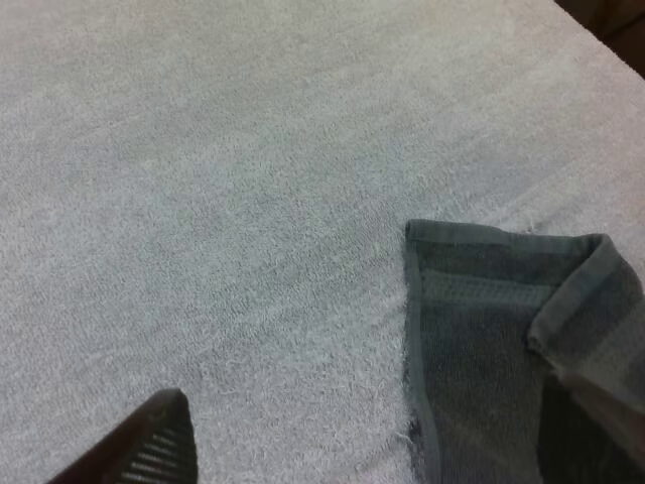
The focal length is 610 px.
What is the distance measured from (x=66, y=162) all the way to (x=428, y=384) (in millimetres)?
294

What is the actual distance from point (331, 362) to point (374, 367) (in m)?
0.03

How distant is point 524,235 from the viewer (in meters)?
0.48

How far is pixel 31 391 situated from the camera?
359 millimetres

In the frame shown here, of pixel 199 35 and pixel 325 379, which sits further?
pixel 199 35

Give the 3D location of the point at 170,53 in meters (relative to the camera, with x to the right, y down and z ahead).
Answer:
(-0.134, -0.161, 0.501)

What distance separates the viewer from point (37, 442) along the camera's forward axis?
0.35m

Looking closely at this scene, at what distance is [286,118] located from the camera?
496mm

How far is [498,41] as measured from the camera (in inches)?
23.44

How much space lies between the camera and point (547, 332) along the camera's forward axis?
0.43 metres

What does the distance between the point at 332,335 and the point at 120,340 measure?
135mm

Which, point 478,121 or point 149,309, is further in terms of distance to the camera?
point 478,121

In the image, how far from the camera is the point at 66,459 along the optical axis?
346 mm

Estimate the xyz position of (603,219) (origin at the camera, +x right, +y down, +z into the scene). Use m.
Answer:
(0.223, -0.028, 0.515)

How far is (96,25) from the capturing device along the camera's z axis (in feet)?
1.63

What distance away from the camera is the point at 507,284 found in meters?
0.45

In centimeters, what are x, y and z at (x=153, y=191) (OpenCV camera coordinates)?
(-13.0, -4.4, 43.9)

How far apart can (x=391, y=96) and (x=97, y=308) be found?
298mm

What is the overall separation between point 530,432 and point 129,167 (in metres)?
0.33

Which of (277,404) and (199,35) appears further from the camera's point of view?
(199,35)

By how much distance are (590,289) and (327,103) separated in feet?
0.83
